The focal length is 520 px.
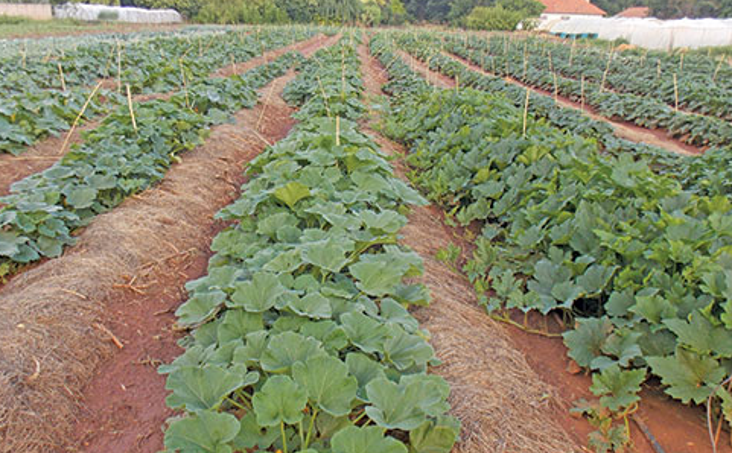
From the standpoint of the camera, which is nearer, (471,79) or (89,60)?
(89,60)

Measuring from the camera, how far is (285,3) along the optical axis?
47.1 m

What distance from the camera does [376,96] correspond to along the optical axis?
11.2 meters

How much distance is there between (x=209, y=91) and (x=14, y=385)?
614 centimetres

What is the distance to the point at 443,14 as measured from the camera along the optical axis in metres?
58.0

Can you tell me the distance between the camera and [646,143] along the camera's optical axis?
8.77m

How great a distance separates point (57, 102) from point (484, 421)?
7278mm

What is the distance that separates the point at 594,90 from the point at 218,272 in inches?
549

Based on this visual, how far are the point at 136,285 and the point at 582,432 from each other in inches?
117

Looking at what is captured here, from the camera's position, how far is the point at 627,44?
31.0 metres

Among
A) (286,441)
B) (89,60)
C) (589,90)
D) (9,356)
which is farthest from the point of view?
(589,90)

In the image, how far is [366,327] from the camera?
2.41 meters

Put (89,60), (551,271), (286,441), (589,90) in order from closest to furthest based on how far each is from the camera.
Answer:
(286,441)
(551,271)
(89,60)
(589,90)

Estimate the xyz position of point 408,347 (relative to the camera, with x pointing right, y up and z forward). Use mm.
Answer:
(191, -555, 2428)

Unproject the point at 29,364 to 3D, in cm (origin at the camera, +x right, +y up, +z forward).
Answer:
(-177, -72, 265)

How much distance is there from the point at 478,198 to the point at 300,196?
1914 mm

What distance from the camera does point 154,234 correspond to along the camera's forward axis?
4.26 m

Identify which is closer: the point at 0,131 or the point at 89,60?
the point at 0,131

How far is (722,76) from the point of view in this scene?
53.9 ft

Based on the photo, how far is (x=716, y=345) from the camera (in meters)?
2.62

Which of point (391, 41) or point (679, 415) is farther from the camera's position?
point (391, 41)

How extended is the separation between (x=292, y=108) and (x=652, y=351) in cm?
861

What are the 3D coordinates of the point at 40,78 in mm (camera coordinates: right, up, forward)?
(-6145, 2799, 9421)
